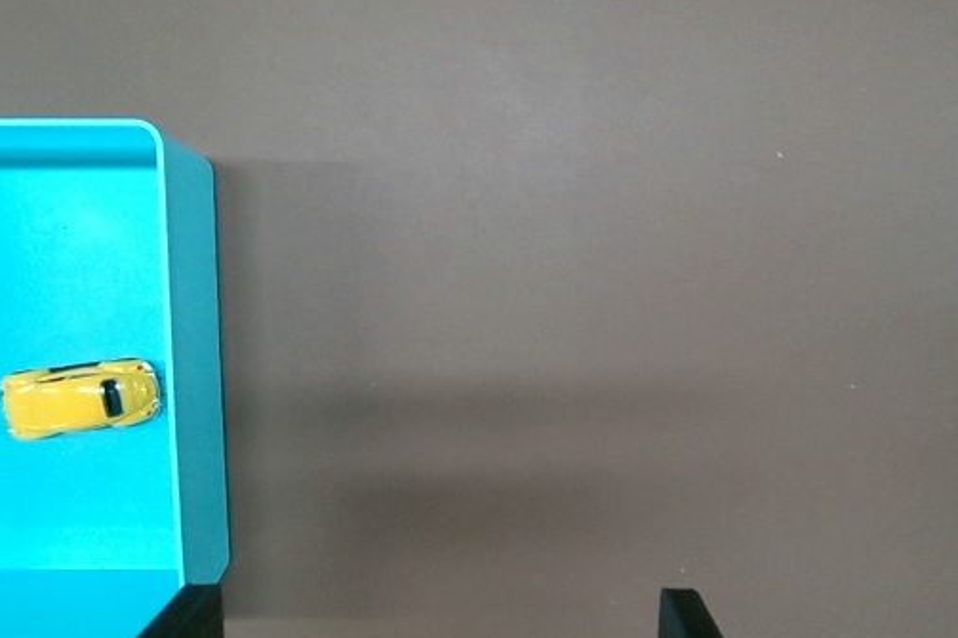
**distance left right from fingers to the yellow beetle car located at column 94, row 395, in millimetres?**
Left 253 millimetres.

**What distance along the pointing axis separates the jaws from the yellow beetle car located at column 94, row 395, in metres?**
0.320 metres.

